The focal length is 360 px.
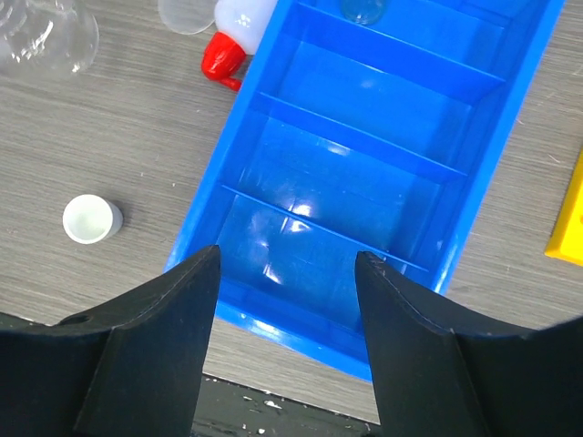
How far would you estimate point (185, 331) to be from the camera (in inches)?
4.07

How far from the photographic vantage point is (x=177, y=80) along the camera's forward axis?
1.179 feet

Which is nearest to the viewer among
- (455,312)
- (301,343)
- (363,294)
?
(455,312)

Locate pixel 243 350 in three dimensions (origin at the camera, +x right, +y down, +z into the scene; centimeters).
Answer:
(-4.8, 13.0, 34.9)

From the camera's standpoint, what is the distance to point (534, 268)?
33.6 cm

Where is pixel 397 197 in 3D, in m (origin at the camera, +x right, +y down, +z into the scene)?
(0.100, -0.020, 0.340)

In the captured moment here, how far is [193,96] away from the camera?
358 millimetres

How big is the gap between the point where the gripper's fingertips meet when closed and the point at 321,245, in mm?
197

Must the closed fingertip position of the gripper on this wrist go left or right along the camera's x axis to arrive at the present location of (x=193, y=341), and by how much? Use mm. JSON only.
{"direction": "left", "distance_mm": 29}

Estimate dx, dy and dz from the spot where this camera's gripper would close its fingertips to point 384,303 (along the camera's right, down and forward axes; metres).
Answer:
(0.029, 0.007, -0.046)

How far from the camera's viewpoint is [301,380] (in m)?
0.346

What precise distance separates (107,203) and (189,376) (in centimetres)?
26.2

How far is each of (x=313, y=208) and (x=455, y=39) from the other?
0.701 feet

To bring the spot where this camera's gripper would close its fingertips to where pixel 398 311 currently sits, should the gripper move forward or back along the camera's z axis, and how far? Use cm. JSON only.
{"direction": "back", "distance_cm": 5.9}

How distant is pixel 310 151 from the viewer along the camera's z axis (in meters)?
0.345

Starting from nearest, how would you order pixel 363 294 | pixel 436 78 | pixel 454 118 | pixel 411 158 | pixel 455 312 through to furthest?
1. pixel 455 312
2. pixel 363 294
3. pixel 411 158
4. pixel 436 78
5. pixel 454 118

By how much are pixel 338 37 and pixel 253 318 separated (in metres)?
0.253

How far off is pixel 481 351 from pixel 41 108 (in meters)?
0.447

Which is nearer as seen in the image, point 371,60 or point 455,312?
point 455,312

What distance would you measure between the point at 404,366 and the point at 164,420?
61 millimetres

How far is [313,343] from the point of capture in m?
0.262

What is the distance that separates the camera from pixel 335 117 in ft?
1.135

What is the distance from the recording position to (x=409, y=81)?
34.2 cm

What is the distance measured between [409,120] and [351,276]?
6.29 inches

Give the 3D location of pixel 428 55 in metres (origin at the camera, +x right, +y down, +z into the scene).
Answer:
(0.111, -0.133, 0.290)

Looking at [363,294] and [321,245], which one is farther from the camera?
[321,245]

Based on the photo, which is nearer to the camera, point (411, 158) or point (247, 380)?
point (411, 158)
